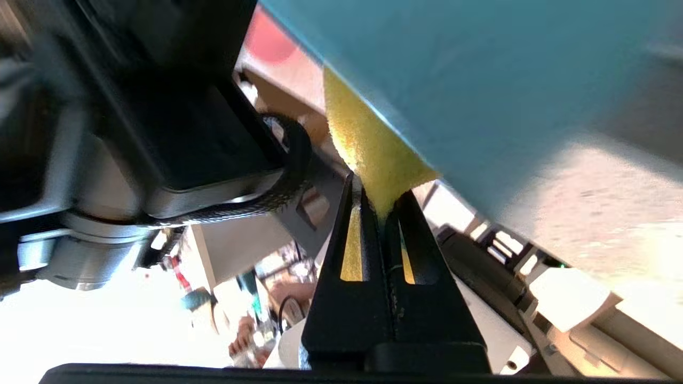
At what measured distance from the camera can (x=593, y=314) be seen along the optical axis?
91.8 centimetres

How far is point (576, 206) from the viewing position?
246 mm

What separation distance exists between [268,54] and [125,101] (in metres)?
0.327

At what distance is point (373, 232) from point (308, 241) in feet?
1.464

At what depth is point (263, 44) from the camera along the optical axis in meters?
0.415

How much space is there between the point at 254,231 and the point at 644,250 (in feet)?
5.695

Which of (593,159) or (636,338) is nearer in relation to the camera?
(593,159)

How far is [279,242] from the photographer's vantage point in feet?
6.442

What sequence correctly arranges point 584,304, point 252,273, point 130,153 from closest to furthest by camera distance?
point 130,153 < point 584,304 < point 252,273

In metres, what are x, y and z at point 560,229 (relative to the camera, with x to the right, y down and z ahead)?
(0.166, 0.029, 0.261)

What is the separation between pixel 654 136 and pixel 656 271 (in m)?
0.089

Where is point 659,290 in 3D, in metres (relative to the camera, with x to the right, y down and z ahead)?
(0.213, 0.067, 0.229)

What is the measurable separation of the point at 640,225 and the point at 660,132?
0.064 meters

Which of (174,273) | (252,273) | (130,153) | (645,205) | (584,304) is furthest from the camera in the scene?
(252,273)

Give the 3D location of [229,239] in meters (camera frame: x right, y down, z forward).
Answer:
(-0.558, 0.238, 1.703)

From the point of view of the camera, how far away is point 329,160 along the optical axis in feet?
1.701

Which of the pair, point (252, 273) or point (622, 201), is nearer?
point (622, 201)

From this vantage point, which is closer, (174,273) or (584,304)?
(584,304)

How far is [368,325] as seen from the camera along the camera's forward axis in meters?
0.074

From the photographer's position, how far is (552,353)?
380mm

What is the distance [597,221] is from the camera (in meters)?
0.239

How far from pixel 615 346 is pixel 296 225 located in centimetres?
116.1

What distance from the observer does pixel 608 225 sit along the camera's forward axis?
0.772ft
